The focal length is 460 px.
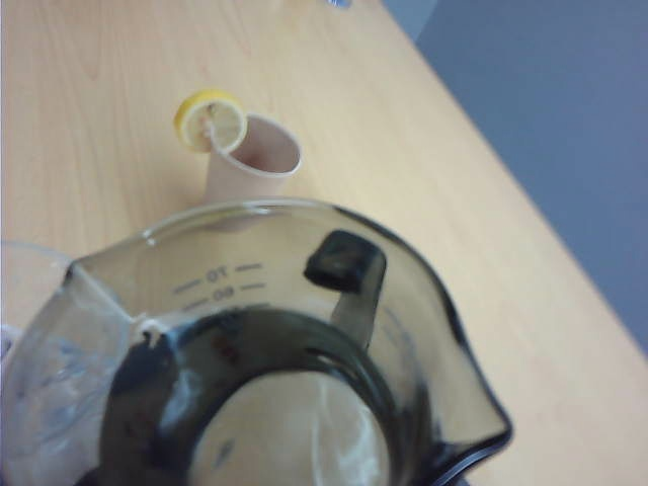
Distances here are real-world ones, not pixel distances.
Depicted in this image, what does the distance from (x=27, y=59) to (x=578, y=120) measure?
176.8cm

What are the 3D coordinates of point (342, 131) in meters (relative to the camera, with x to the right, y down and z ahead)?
(0.017, -0.147, 0.613)

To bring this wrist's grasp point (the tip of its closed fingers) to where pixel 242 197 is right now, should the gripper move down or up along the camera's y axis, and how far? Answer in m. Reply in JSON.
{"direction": "up", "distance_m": 0.073}

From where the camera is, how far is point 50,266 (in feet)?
1.11

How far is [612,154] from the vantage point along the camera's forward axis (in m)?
1.58

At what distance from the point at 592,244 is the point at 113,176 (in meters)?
1.63

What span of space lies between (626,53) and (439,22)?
118.3cm

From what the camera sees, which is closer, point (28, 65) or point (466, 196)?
point (28, 65)

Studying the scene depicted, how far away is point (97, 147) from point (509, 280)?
470 millimetres

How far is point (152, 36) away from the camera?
57.1 centimetres

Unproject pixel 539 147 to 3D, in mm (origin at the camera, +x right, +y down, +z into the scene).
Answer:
(836, -376, 1847)

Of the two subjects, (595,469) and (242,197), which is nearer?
(242,197)

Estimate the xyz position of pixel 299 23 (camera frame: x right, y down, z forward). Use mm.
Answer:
(-50, -357, 759)

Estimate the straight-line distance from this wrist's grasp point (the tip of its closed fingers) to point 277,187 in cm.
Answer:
29.6

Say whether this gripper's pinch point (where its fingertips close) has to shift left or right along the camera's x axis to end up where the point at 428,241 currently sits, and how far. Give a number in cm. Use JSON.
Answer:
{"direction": "right", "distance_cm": 12.5}

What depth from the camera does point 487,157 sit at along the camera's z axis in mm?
737

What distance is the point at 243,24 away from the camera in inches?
26.84

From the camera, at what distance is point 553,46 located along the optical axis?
1.86 metres

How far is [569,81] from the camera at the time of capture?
1.77 metres

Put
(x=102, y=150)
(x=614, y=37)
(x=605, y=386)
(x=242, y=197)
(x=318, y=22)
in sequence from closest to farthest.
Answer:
(x=242, y=197) < (x=102, y=150) < (x=605, y=386) < (x=318, y=22) < (x=614, y=37)

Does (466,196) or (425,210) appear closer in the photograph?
(425,210)

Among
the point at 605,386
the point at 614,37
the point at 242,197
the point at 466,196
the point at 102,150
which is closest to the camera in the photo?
the point at 242,197

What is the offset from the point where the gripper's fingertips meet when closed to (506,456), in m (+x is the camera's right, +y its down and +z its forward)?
(0.162, 0.148, 0.304)

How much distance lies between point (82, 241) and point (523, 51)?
6.900ft

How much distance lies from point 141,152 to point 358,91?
0.37m

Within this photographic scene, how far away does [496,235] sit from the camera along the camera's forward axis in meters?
0.61

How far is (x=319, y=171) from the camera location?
0.54 meters
